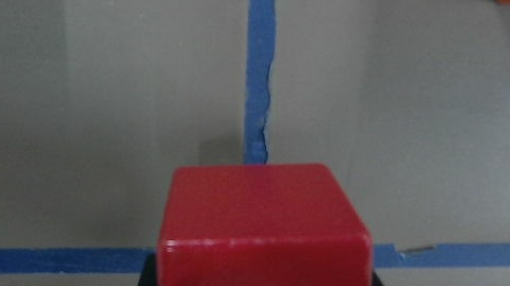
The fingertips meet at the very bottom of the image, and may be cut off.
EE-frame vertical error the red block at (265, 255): up 0.026 metres
